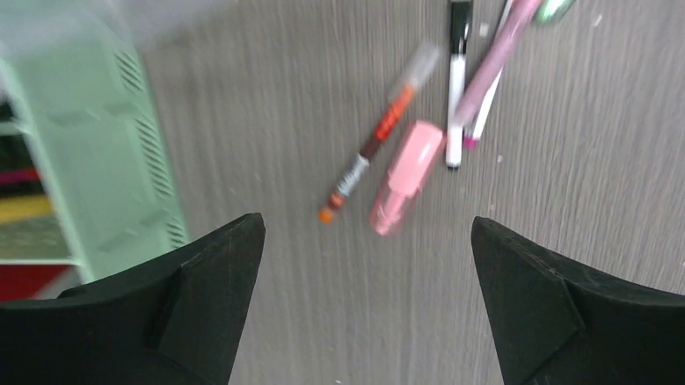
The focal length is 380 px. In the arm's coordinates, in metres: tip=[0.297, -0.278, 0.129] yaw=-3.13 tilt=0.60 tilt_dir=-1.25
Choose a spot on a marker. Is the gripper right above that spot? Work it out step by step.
Marker: pixel (420, 68)
Where the gripper would land: (399, 155)
Gap right in the image ≈ 0.011 m
Gap up in the image ≈ 0.055 m
Image right, in the arm's axes = (cos(yaw), sin(yaw)) = (cos(-3.13), sin(-3.13)) = (-1.000, -0.012)
Image up, in the arm's axes = (-sin(yaw), cos(yaw)) = (0.012, -1.000)
Move = gap right · image right + gap up · image up = 0.011 · (-1.000, -0.012) + 0.055 · (0.012, -1.000) = (-0.010, -0.055) m
Target = tip + move = (0.297, -0.278) + (-0.010, -0.055) = (0.287, -0.333) m
Length of the move = √((-0.010)² + (-0.055)²) = 0.056 m
Lined up (within 0.02 m)? 0.056 ≥ 0.02, so no
